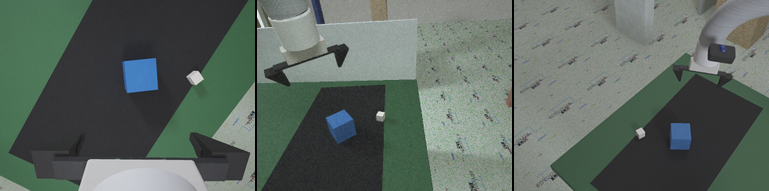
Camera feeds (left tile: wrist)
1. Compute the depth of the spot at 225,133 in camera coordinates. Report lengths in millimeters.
roughly 1223 millimeters
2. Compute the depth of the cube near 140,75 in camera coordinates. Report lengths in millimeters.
roughly 340 millimeters
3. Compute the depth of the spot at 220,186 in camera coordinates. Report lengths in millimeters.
roughly 1297 millimeters
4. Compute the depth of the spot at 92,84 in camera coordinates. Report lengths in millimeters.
roughly 396 millimeters
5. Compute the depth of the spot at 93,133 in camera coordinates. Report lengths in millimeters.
roughly 416 millimeters
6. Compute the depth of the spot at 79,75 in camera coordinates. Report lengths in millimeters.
roughly 390 millimeters
